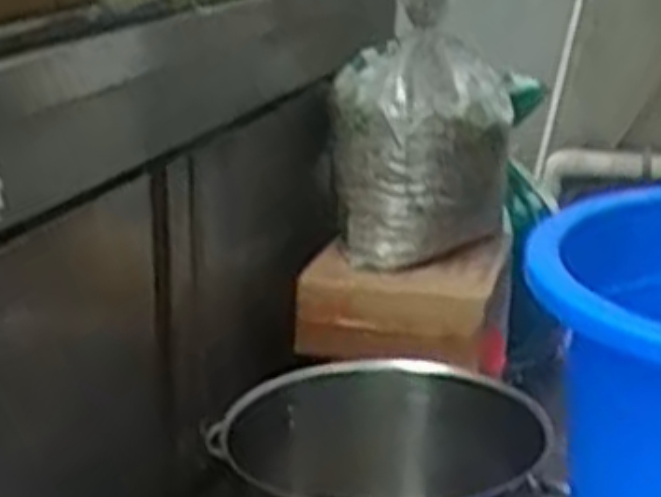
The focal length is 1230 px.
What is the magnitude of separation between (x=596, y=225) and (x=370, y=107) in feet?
2.448

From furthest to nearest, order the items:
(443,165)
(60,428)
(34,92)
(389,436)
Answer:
(443,165), (389,436), (60,428), (34,92)

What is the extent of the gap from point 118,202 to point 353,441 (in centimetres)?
52.4

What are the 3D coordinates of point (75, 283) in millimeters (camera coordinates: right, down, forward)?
(-298, 41, 1479)

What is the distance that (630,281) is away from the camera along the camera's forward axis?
1.348 m

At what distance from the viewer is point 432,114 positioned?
1.894 meters

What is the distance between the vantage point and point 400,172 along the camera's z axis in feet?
6.187

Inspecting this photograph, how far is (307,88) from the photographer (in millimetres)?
1825

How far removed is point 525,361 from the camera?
227.3 centimetres

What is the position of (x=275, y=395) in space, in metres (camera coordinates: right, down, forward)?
(-0.073, 0.196, 1.658)

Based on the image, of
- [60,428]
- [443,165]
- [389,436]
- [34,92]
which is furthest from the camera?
[443,165]

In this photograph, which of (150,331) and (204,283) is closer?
(150,331)

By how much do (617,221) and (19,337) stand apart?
2.288 ft

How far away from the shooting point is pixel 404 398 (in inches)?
67.36

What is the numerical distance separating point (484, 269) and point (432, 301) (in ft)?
0.381

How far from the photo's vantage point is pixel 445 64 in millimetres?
1937

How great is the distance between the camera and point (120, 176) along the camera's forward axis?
1.353 metres

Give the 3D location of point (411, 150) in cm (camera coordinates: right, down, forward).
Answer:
(12.4, -15.0, 188.3)

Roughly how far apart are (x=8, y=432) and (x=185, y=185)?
1.272 feet

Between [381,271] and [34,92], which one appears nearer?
[34,92]

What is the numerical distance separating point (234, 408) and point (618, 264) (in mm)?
575

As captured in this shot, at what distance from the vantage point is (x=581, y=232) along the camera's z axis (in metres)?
1.303
